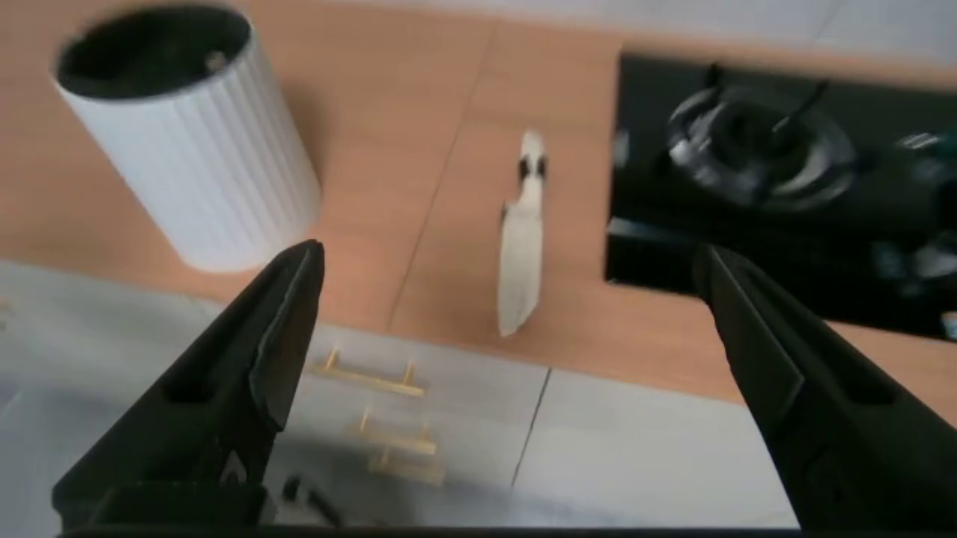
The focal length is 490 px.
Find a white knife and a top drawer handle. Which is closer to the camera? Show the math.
White knife: pixel (519, 262), depth: about 48.8 cm
Top drawer handle: pixel (394, 386), depth: about 57.2 cm
Comparison: 48.8 < 57.2
Answer: white knife
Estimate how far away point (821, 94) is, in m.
0.658
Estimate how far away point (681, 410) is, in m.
0.514
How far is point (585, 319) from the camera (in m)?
0.467
